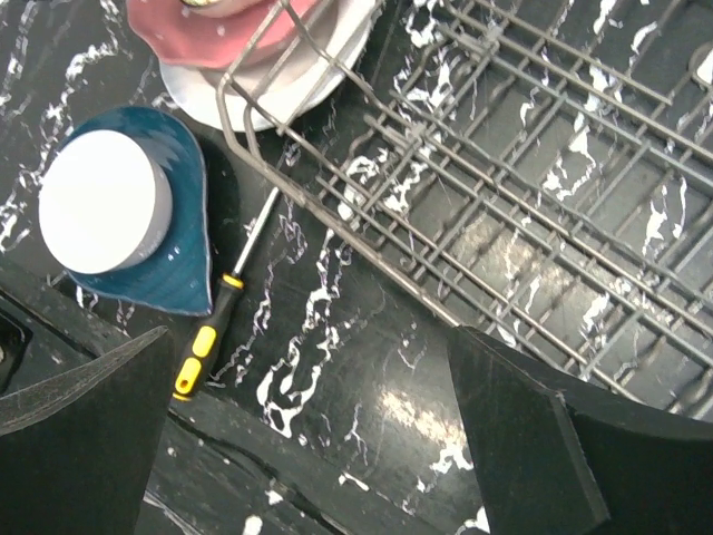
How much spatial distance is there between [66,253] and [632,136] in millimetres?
405

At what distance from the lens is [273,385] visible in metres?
0.365

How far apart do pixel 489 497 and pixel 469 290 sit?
0.223m

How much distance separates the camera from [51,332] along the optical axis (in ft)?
1.427

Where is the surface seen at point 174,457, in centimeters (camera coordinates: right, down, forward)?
(-15.0, 15.6, 38.3)

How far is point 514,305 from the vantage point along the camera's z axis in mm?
324

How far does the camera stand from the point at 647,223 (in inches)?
12.22

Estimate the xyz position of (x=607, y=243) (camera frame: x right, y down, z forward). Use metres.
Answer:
(0.156, -0.015, 0.312)

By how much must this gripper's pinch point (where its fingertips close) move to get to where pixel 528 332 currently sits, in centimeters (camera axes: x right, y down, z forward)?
(12.4, 2.1, 17.1)

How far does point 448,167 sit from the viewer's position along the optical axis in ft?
1.147

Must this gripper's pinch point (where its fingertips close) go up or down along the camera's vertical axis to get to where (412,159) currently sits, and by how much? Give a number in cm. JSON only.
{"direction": "up", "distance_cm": 9.8}

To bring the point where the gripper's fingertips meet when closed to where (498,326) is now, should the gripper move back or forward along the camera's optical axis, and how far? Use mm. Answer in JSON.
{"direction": "forward", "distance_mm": 178}

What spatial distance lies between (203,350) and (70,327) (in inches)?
6.70

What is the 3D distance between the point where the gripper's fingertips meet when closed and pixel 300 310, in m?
0.220

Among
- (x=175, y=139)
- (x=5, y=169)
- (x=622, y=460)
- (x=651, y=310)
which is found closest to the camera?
(x=622, y=460)

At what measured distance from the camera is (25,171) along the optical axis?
46.2 cm

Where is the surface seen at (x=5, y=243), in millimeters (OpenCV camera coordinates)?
(-355, -24, 458)

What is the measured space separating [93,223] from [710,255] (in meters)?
0.415

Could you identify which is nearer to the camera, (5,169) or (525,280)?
(525,280)

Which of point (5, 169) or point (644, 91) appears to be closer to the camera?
point (644, 91)

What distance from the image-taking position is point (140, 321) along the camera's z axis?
1.328 feet

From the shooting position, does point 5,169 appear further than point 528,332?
Yes

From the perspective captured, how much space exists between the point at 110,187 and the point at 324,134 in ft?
0.554

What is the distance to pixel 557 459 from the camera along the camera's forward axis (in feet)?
0.283

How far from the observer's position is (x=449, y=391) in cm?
33.2

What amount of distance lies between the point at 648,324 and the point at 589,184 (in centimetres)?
9.4

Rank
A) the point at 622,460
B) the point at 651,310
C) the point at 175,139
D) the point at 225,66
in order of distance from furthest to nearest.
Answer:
the point at 175,139 → the point at 225,66 → the point at 651,310 → the point at 622,460
